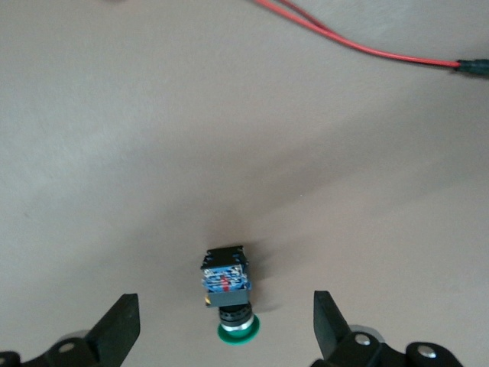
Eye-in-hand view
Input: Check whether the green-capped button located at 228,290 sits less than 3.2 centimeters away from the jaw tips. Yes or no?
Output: no
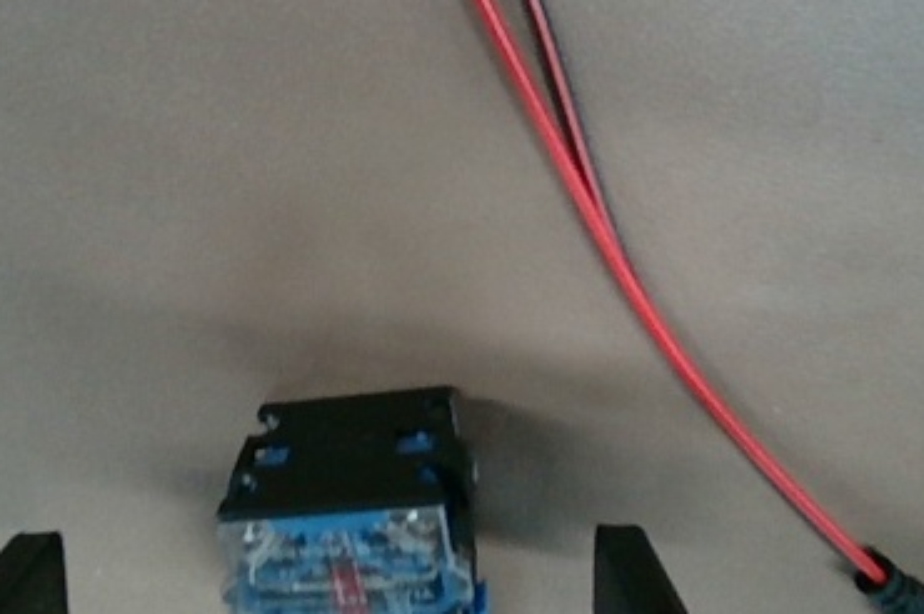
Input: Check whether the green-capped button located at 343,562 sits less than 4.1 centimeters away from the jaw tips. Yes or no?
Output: yes
